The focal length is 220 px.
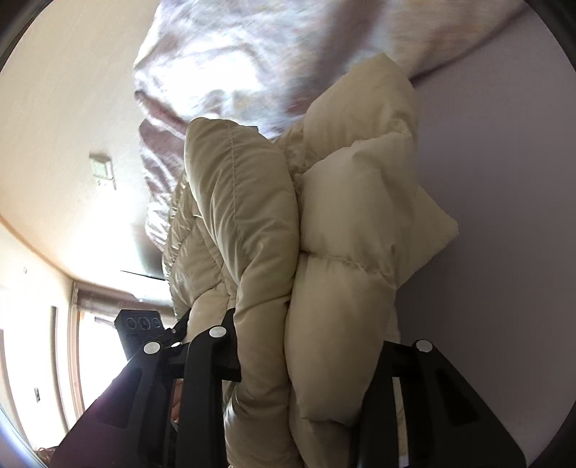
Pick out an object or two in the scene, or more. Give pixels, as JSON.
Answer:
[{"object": "jacket", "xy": [324, 234]}, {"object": "sheet", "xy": [504, 180]}]

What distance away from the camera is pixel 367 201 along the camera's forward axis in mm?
66

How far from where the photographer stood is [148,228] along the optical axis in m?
0.645

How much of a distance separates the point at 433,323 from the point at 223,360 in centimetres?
13.4

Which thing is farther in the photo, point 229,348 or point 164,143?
point 164,143

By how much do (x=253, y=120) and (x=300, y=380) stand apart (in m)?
0.279

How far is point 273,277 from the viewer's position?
8.0cm

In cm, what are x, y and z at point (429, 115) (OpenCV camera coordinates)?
(12.0, -10.1, 13.8)

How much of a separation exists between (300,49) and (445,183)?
182mm

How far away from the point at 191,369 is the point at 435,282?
0.491 feet

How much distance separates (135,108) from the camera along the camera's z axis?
0.348 m

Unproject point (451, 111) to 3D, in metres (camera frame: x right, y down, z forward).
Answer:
(0.130, -0.097, 0.119)

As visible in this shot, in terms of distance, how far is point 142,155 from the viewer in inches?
15.44

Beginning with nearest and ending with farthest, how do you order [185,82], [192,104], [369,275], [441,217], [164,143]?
[369,275] < [441,217] < [185,82] < [192,104] < [164,143]

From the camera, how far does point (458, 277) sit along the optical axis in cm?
11.0

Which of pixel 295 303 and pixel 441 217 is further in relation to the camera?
pixel 441 217

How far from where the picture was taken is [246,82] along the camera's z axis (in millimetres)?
216

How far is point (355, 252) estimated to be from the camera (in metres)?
0.065
